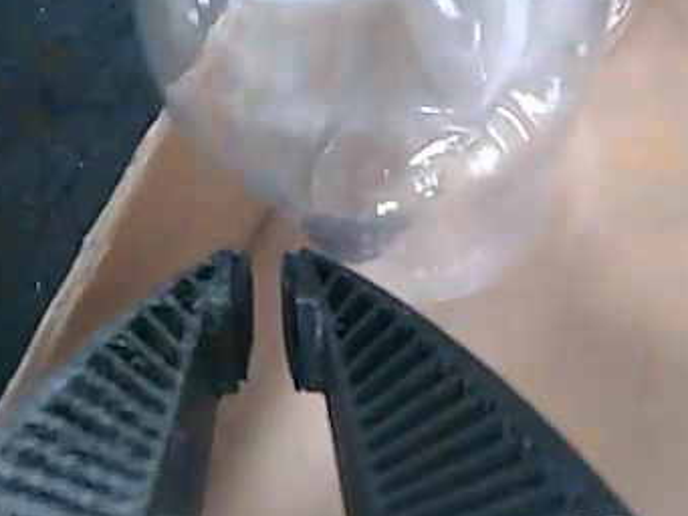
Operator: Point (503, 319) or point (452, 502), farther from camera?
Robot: Point (503, 319).
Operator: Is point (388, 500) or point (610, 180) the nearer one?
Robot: Point (388, 500).
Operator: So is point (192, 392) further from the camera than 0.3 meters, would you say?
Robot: No.
